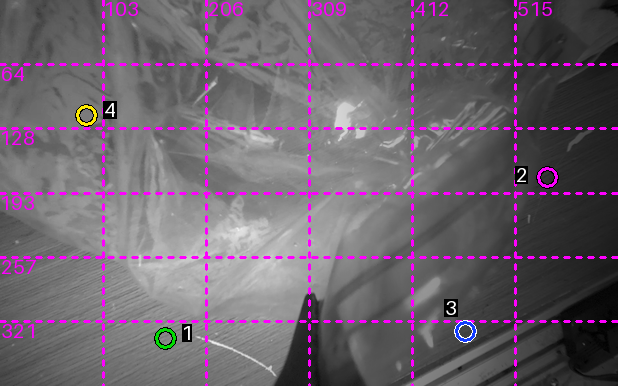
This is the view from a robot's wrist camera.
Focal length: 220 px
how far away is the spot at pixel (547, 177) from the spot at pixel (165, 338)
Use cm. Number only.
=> 38.2
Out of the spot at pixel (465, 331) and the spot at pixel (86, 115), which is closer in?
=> spot at pixel (86, 115)
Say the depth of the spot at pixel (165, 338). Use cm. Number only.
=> 17.9
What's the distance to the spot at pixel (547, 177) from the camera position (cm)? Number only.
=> 21.8
